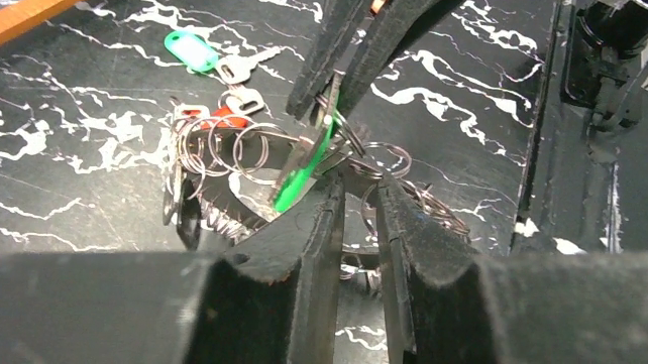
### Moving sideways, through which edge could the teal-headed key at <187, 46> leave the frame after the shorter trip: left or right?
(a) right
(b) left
b

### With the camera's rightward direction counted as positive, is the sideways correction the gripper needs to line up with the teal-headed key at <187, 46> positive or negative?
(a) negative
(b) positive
a

